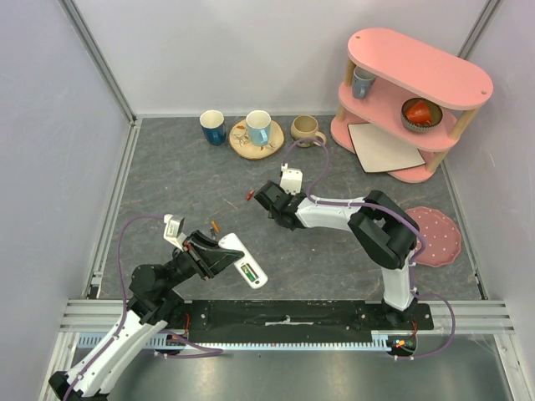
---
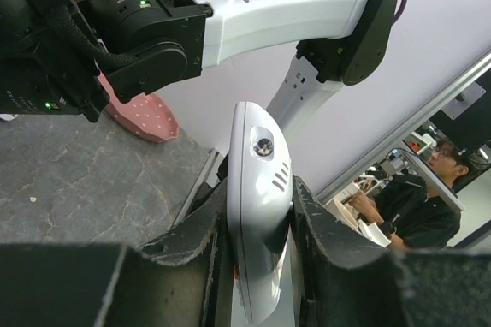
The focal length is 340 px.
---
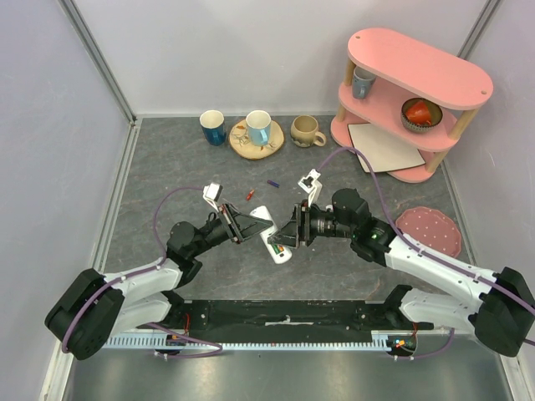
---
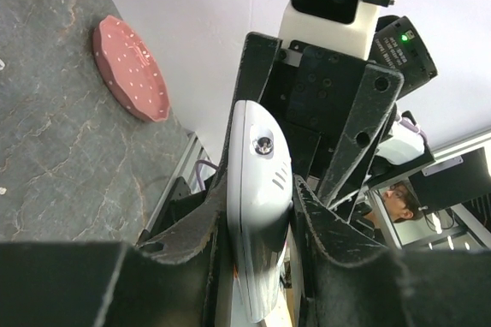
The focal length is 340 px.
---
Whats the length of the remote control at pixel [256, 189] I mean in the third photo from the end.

Approx. 3.0 inches.

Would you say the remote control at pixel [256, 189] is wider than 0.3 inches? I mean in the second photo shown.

Yes.

